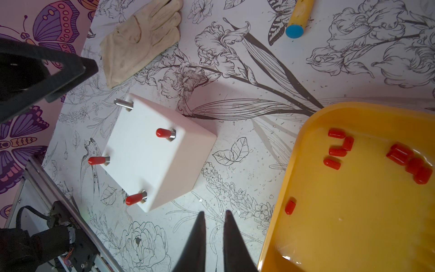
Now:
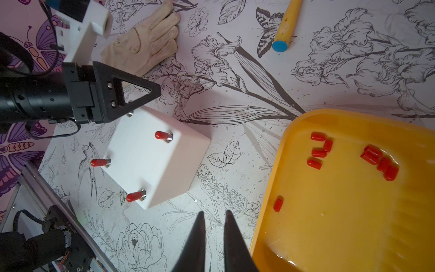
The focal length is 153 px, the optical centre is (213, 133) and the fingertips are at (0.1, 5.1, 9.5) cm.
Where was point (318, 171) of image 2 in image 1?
[336, 172]
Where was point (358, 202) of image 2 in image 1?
[382, 207]
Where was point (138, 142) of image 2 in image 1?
[139, 140]
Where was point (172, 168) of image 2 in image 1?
[176, 168]
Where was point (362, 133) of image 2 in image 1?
[389, 130]
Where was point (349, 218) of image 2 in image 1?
[371, 224]
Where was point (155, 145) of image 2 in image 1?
[156, 144]
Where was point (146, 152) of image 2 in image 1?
[147, 151]
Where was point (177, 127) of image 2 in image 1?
[180, 123]
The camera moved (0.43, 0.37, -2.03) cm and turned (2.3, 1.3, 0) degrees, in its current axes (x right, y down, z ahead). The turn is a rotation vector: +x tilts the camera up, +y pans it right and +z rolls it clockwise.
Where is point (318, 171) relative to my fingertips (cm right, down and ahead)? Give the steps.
Match in image 1: (336, 172)
Lens distortion: small
With the camera's turn undone = (336, 172) rotated by (-2.3, -1.3, 0) degrees = (332, 178)
Disparity in x = 332 - 318 = 14 px
Pixels from centre = 332 - 213 = 119 px
Depth = (focal length * move right - pixels from centre * move ahead) / disparity = (153 * 0.43 - 119 * (-2.03)) / 14 = (65.79 - (-241.57)) / 14 = 307.36 / 14 = 22.0 cm
Right of the camera: about 15.2 cm
Down from the camera: about 5.1 cm
Offset = (right, down, depth) - fingertips = (15.2, 5.1, 22.0) - (0.1, 5.1, 9.5) = (15.1, 0.0, 12.5) cm
Is that point where the fingertips would close? no
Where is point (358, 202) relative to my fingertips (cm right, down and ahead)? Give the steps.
Match in image 1: (382, 207)
Lens distortion: small
With the camera's turn undone = (382, 207) rotated by (-2.3, -1.3, 0) degrees = (378, 213)
Disparity in x = 378 - 358 = 20 px
Pixels from centre = 378 - 213 = 165 px
Depth = (focal length * move right - pixels from centre * move ahead) / disparity = (153 * 0.43 - 165 * (-2.03)) / 20 = (65.79 - (-334.95)) / 20 = 400.74 / 20 = 20.0 cm
Right of the camera: about 19.1 cm
Down from the camera: about 8.5 cm
Offset = (right, down, depth) - fingertips = (19.1, 8.5, 20.0) - (0.1, 5.1, 9.5) = (19.0, 3.4, 10.5) cm
Is that point where the fingertips would close? no
